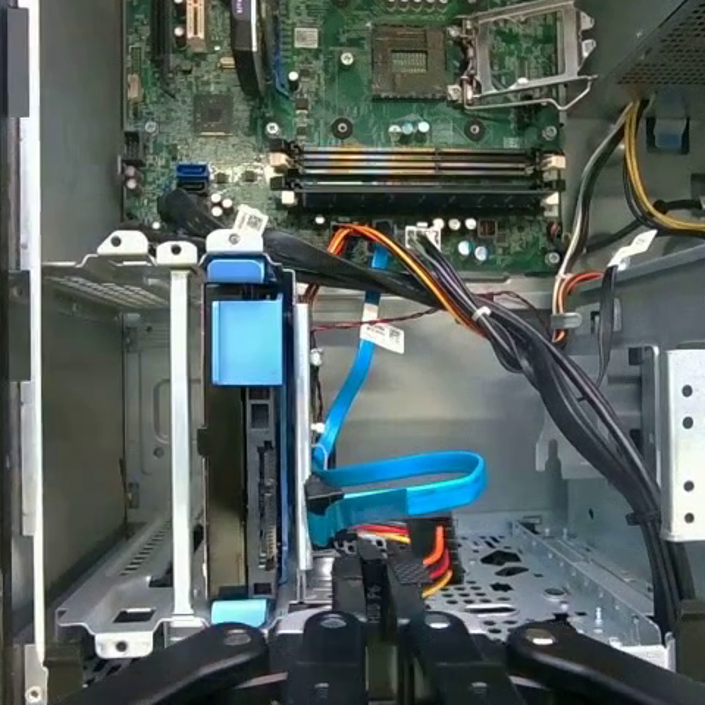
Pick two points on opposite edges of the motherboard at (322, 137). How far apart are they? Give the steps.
Actual size: about 24.0 cm
Endpoints: (127, 137), (560, 137)
Size in pixels = 560 - 127 = 433 px
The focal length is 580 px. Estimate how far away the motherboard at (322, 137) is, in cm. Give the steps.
Depth = focal length * actual size / size in pixels = 580 * 24.0 / 433 = 32.1 cm
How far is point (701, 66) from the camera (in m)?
0.29
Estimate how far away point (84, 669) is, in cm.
16.7
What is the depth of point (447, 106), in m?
0.33
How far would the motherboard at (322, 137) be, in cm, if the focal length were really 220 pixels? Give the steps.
Depth = focal length * actual size / size in pixels = 220 * 24.0 / 433 = 12.2 cm
